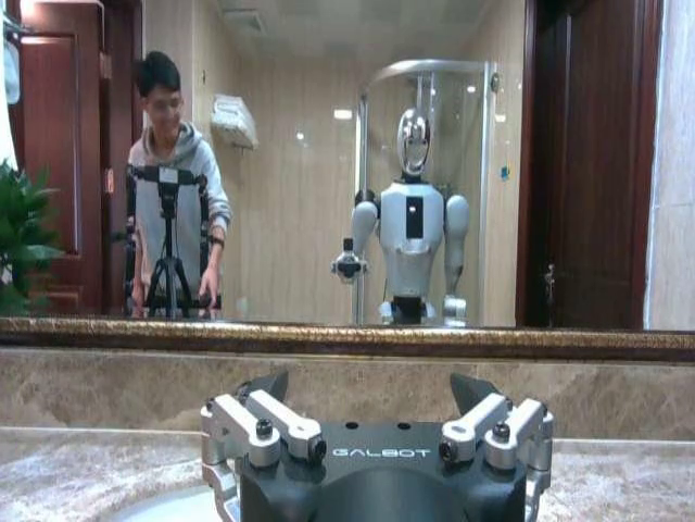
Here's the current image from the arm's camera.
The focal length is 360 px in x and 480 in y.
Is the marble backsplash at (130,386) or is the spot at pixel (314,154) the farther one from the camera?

The spot at pixel (314,154)

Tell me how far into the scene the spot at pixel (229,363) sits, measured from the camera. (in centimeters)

49.7 cm

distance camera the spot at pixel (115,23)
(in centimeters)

195.6 cm

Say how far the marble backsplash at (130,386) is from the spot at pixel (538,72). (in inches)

80.2 in

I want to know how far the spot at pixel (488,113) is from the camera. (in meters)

2.472 m

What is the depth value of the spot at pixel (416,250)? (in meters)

0.847 m

